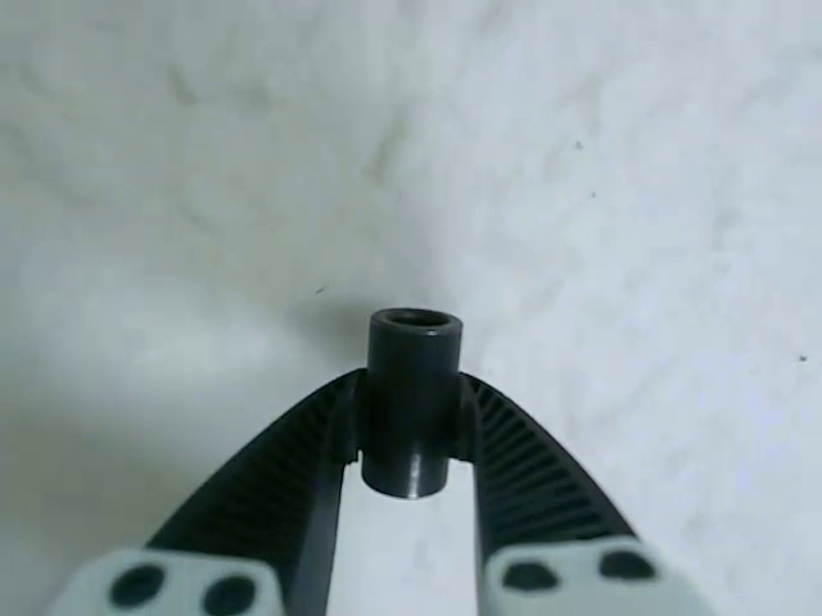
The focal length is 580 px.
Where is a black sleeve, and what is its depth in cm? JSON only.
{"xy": [411, 339], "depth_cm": 11.5}
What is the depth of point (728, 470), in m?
0.157
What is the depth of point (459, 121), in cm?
12.6
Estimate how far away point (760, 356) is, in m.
0.146
